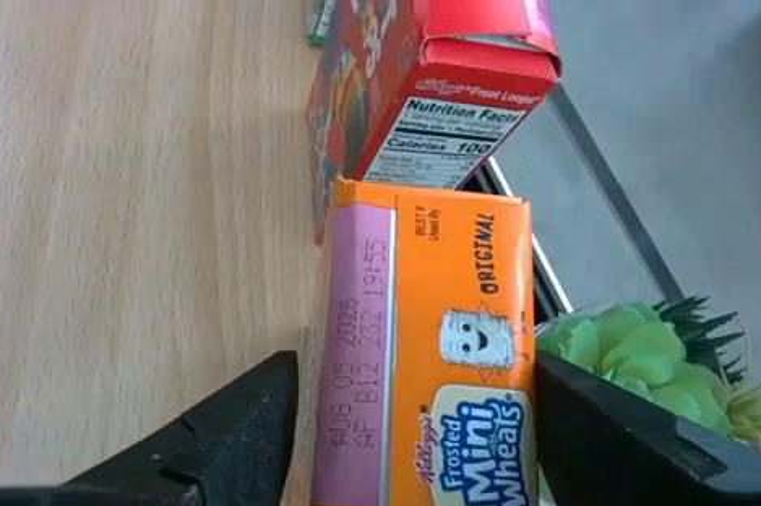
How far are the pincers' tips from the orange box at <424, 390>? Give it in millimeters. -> ~15 mm
